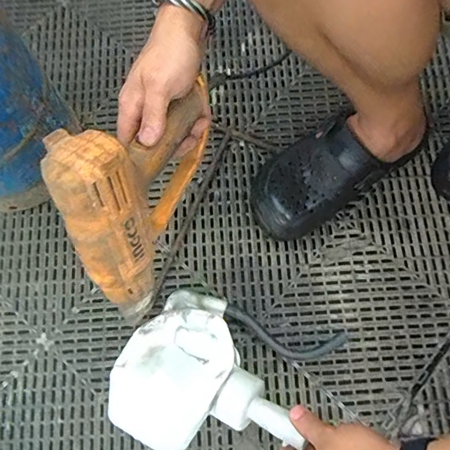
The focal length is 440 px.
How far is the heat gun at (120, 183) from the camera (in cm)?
46.6
